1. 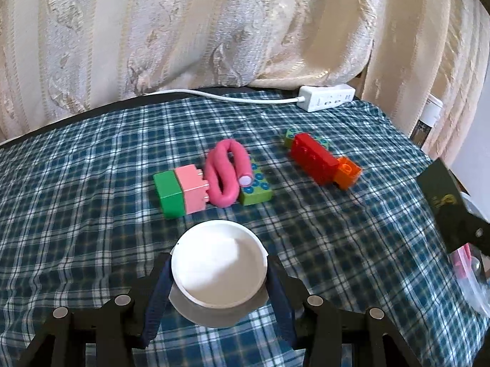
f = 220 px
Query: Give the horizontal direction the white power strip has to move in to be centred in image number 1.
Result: left
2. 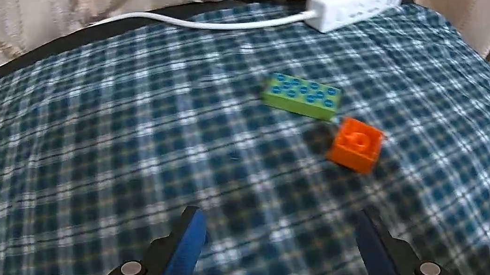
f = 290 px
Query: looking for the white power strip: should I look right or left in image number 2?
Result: right
